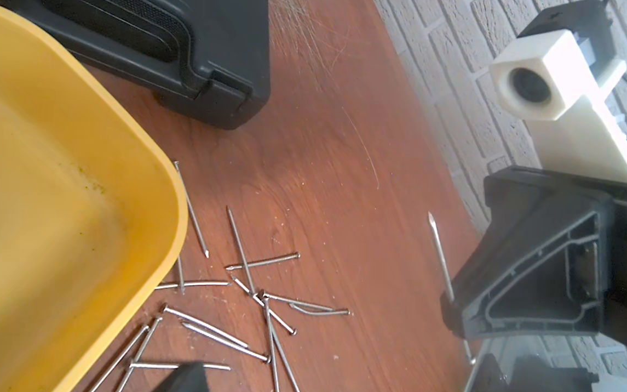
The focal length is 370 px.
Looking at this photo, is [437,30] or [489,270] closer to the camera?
[489,270]

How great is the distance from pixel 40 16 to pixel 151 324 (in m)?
0.185

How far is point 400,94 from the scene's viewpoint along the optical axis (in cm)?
62.2

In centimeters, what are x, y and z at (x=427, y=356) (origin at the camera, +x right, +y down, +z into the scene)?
(14.0, 18.0, 44.7)

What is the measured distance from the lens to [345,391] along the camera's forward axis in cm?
35.0

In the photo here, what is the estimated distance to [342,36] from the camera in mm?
548

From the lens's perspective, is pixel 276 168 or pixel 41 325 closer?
pixel 41 325

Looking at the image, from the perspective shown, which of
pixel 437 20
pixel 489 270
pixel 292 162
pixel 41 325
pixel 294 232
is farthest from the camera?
pixel 437 20

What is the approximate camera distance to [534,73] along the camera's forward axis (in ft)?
0.493

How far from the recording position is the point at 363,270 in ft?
1.370

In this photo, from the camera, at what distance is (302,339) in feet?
1.104

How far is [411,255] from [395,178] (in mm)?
104

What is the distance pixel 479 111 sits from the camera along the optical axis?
0.641 meters

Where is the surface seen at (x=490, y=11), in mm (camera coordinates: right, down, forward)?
(310, -302, 587)

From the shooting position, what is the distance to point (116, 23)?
272 mm

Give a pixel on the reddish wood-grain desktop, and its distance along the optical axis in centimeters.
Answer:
(344,175), 44.5 centimeters

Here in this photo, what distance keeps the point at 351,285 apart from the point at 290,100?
0.204m

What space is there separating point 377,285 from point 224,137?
226mm
